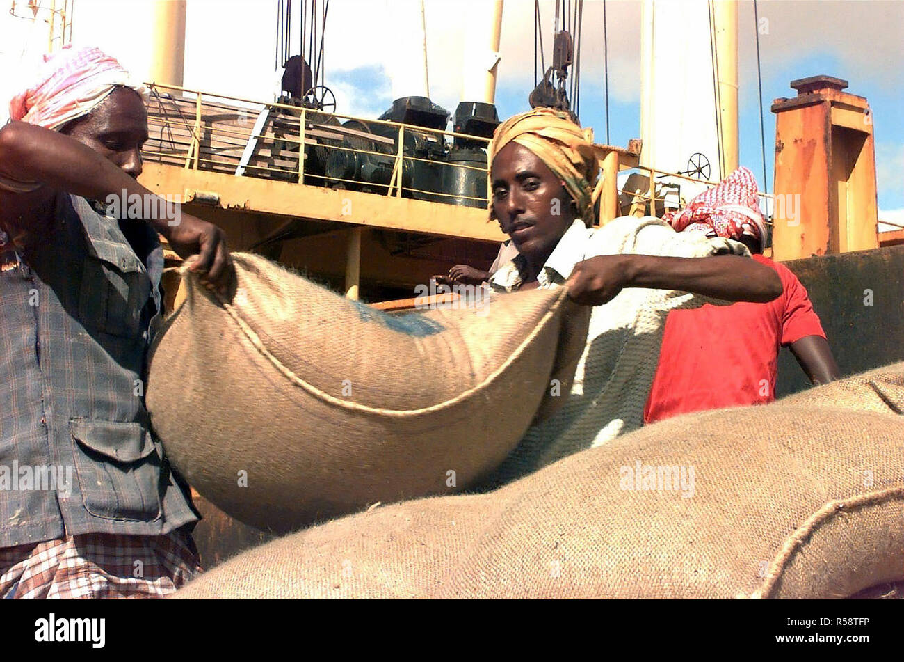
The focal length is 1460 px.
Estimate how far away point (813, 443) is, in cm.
235.6
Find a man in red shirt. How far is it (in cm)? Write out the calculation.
Position in the image: (734, 329)
Endpoints: (723, 405), (752, 174)
Apparent span = sqrt((752 - 723)^2 + (405 - 174)^2) = 233 px
True span ≈ 59.0 cm
Depth = focal length * true span / apparent span = 1460 * 59.0 / 233 = 369.7 cm
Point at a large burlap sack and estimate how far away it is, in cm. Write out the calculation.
Position in the image: (349, 395)
Endpoints: (150, 408), (573, 369)
Apparent span = sqrt((573 - 150)^2 + (408 - 369)^2) = 425 px
True span ≈ 69.8 cm
Depth = focal length * true span / apparent span = 1460 * 69.8 / 425 = 239.8 cm
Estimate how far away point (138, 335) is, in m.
2.62
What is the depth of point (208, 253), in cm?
226.8
